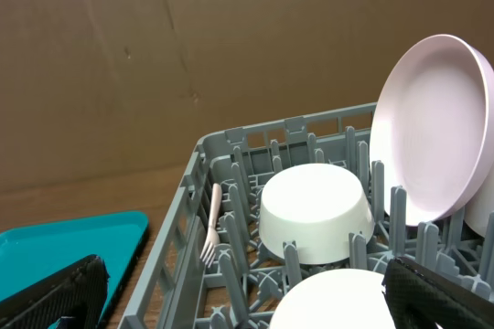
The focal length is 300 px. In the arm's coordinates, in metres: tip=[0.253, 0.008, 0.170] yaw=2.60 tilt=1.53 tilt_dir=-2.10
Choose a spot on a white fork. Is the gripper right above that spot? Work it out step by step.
White fork: pixel (212, 233)
Spot straight below the gripper: below the picture
Error right in the picture ≈ -0.073 m
Error up in the picture ≈ 0.213 m
Picture right, in the arm's axes = (cos(yaw), sin(yaw)) = (cos(2.60), sin(2.60)) = (-0.857, 0.516)
Picture up, in the arm's axes = (-sin(yaw), cos(yaw)) = (-0.516, -0.857)
Move = error right × picture right + error up × picture up = -0.073 × (-0.857, 0.516) + 0.213 × (-0.516, -0.857) = (-0.047, -0.220) m
New position = tip + move = (0.253, 0.008) + (-0.047, -0.220) = (0.206, -0.212) m
Length of the move = √((-0.047)² + (-0.220)²) = 0.225 m
Lined up (within 0.02 m)? 0.225 ≥ 0.02, so no
